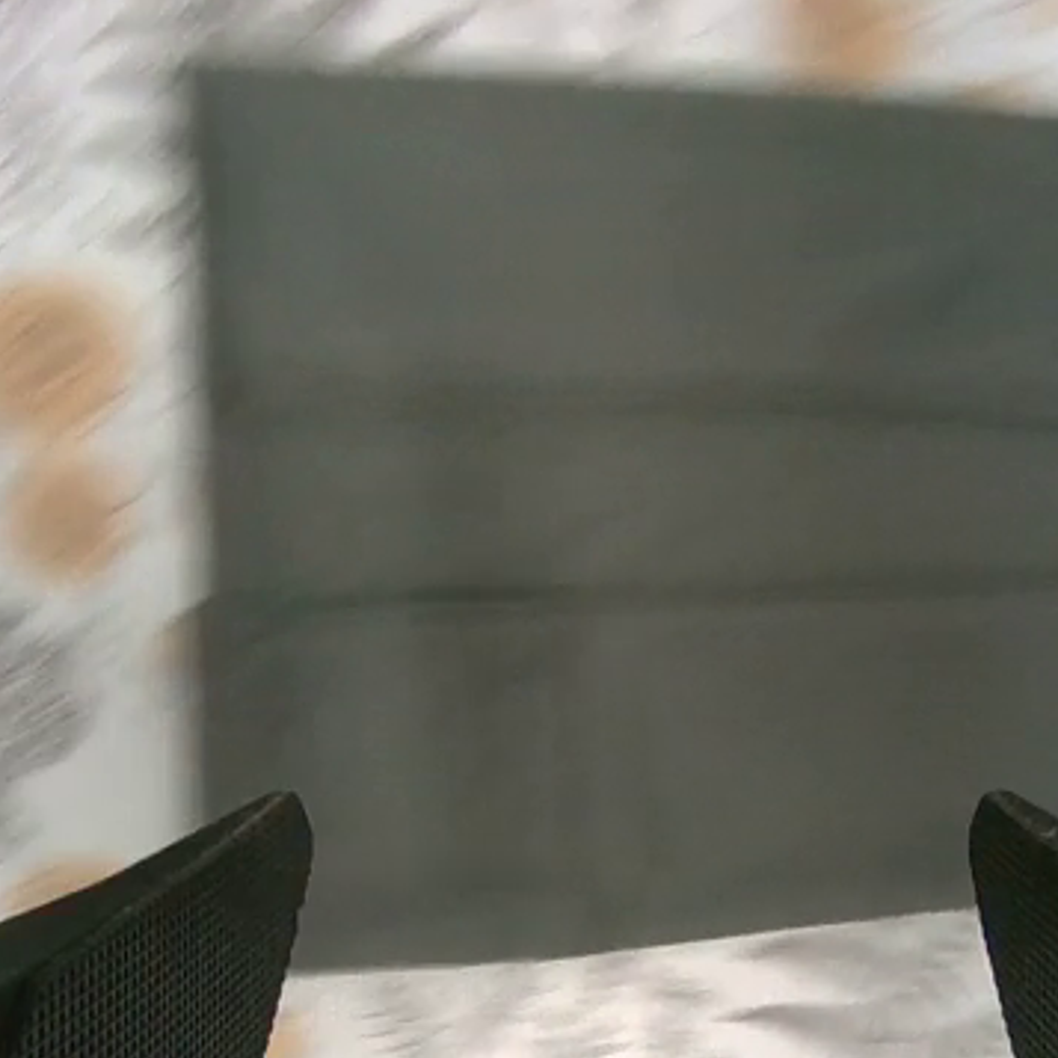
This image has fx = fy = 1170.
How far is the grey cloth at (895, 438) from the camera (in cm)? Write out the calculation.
Real size ≈ 23.7 cm
Opposite edges: (895, 105), (895, 911)
Apparent size = 911 - 105 = 806 px
Distance from the camera = focal length × real size / apparent size = 1170 × 23.7 / 806 = 34.4 cm
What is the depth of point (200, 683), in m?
0.30
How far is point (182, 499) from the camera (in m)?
0.30
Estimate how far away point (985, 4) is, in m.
0.35
